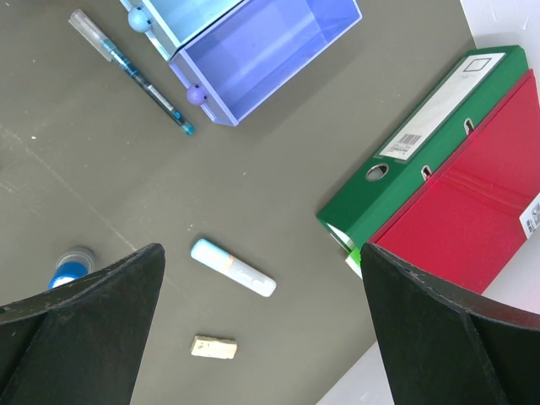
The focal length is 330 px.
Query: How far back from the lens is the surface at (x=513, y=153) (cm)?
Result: 43.8
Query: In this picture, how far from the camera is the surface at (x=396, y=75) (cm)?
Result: 42.6
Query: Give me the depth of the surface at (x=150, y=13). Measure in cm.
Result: 25.2
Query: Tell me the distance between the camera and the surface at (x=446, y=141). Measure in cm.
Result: 38.4
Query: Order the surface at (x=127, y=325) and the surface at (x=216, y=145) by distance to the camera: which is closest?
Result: surface at (x=127, y=325)
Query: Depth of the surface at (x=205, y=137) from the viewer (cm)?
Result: 35.5
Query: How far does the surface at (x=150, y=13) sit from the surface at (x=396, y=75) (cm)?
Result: 31.1
